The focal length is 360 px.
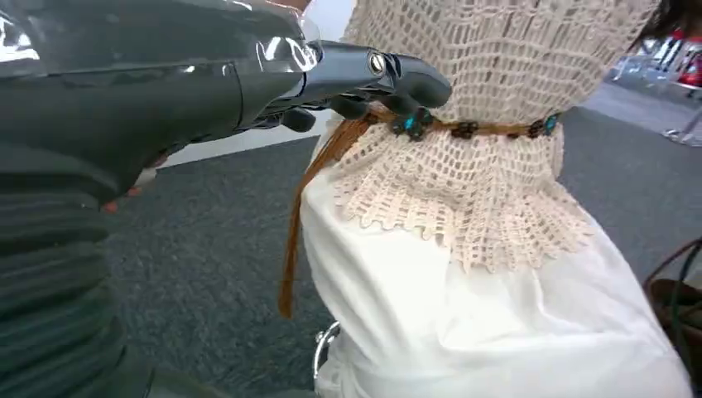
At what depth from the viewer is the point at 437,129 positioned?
14.46 inches

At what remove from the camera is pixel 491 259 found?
338mm

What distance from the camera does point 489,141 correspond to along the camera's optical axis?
0.365 m

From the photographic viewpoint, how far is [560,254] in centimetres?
35.2

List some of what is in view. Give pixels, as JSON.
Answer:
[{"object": "white skirt", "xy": [497, 290]}]

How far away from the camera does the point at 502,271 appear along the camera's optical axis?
33.5 cm

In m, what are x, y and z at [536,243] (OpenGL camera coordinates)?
(0.183, -0.043, -0.359)

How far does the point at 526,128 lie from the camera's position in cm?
36.8

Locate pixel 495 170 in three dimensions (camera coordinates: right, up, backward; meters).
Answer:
(0.143, 0.032, -0.367)

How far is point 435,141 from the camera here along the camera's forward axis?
0.367m

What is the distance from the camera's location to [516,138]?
1.221ft
